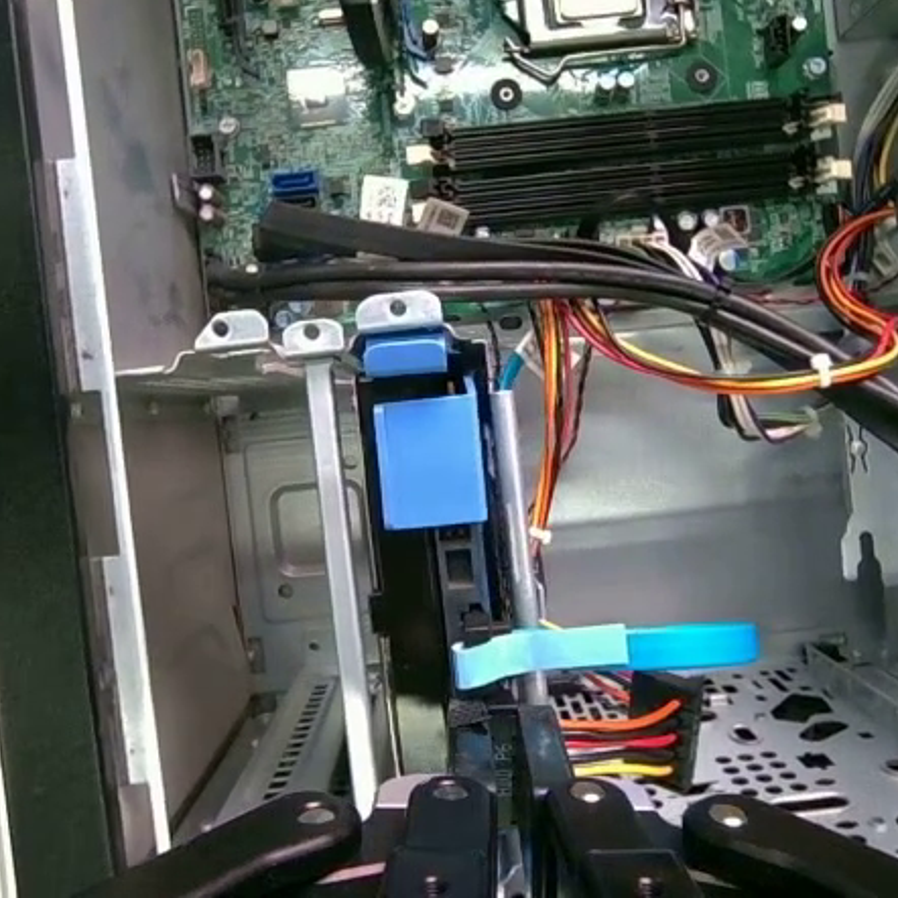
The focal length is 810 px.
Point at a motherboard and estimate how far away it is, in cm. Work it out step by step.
Pixel: (539, 80)
Opposite edges: (187, 101), (831, 101)
Apparent span = 831 − 187 = 644 px
True span ≈ 23.9 cm
Depth = focal length × true span / apparent span = 810 × 23.9 / 644 = 30.1 cm
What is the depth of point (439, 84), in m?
0.303
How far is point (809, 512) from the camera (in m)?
0.324
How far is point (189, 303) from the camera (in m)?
0.283
